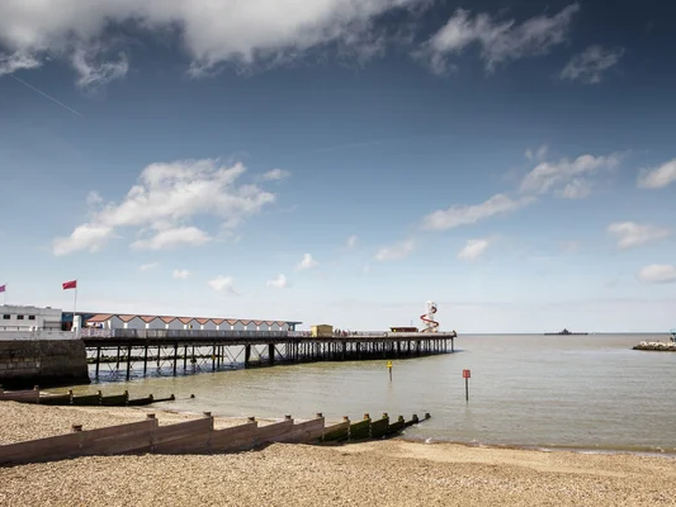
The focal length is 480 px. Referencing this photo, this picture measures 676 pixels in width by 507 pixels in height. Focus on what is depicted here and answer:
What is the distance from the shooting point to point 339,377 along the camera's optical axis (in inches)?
2172

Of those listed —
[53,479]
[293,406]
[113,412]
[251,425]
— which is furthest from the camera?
[293,406]

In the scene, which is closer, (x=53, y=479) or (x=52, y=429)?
(x=53, y=479)

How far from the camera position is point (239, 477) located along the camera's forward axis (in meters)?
12.2

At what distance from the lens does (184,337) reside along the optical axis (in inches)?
2148

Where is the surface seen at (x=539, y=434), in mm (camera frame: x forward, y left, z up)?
(25615, -10959, -9839)

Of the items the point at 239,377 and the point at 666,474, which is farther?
the point at 239,377

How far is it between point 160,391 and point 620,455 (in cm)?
3362

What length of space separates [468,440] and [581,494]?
11.2m

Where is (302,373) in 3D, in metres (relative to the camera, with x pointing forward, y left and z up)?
(58.76, 4.37, -14.85)

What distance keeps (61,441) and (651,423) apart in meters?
30.9

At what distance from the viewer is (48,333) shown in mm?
39639

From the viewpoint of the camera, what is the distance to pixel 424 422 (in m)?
28.0

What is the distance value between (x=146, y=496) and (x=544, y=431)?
22.9 meters

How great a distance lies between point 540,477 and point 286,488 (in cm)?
903

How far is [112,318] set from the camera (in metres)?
77.6

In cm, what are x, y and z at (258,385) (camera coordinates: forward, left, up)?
(4510, 755, -1258)

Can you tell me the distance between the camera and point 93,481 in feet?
35.0

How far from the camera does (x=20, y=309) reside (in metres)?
47.7

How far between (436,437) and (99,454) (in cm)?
1675

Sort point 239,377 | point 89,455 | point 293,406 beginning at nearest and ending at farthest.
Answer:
point 89,455 < point 293,406 < point 239,377

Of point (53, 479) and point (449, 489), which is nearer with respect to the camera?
point (53, 479)

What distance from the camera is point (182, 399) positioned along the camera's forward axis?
34947 millimetres
